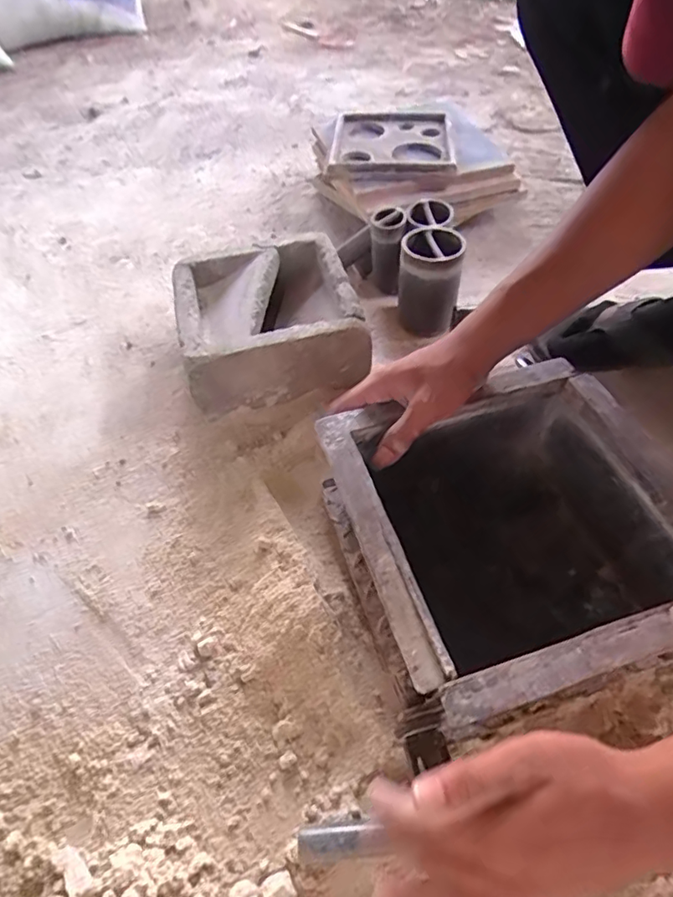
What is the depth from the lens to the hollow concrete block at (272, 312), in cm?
63.5
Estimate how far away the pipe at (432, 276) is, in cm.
66.7
